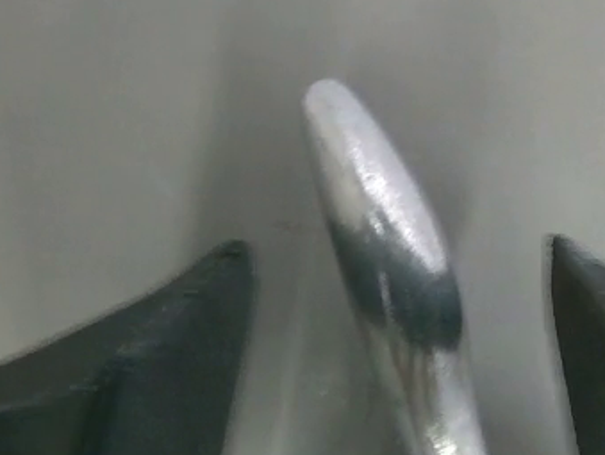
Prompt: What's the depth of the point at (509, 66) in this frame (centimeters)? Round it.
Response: The point at (509, 66) sits about 17cm away.

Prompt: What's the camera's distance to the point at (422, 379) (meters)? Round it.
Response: Maybe 0.12m.

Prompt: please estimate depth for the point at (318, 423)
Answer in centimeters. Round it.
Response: The point at (318, 423) sits about 16cm away.

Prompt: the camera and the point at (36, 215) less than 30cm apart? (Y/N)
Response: Y

